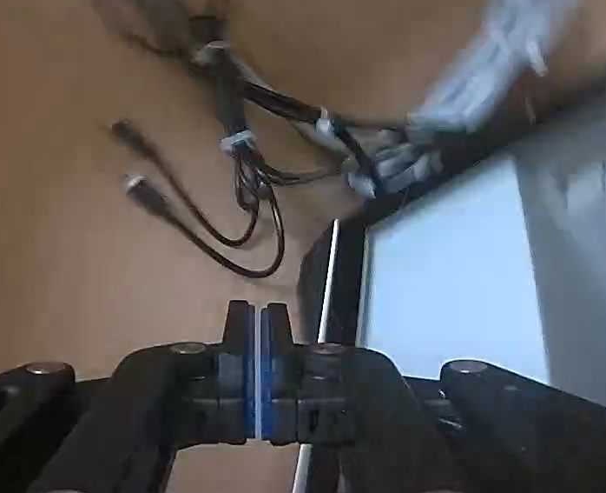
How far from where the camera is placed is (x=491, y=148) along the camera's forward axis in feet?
0.916

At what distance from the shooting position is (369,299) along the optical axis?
0.286m

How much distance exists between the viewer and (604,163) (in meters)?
0.226

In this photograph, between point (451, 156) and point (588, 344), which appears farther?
point (451, 156)

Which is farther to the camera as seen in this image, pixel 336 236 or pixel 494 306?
pixel 336 236

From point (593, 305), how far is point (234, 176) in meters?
0.177

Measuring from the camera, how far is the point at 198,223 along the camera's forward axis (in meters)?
0.279

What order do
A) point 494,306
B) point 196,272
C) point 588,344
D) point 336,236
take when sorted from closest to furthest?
point 588,344, point 494,306, point 196,272, point 336,236

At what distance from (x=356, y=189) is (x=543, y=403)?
0.265m

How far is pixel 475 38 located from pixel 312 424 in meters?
0.267

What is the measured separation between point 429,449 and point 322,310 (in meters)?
0.230

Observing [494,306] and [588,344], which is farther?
[494,306]

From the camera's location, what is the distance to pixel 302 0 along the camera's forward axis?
1.021ft

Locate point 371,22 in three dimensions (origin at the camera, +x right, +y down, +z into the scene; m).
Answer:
(0.036, -0.113, 0.317)

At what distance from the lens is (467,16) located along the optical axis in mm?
307

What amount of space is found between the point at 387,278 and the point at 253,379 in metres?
0.187

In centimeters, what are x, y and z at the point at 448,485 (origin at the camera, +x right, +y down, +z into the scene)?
(1.6, 2.5, 6.5)

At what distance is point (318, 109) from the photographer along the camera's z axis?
0.327 metres

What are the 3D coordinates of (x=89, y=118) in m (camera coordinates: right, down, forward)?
(-0.088, -0.052, 0.256)

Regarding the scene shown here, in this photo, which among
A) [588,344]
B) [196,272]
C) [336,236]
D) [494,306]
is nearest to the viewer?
[588,344]

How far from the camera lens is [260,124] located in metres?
0.317

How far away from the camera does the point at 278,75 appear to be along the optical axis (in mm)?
337

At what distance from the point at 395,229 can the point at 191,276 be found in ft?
0.324
